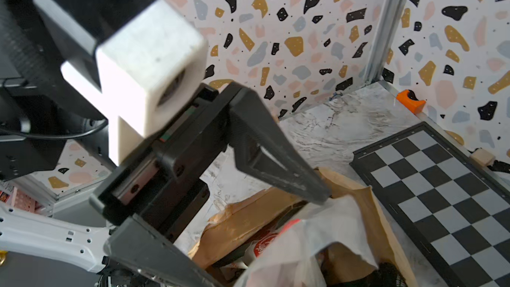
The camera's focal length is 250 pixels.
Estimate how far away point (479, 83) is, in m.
0.51
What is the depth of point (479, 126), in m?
0.54
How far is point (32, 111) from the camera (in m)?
0.18
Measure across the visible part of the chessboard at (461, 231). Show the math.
Real size ≈ 18.8 cm
Endpoints: (428, 259), (509, 192)
Size in the image = √((509 - 428)² + (259 - 192)²) = 105 px
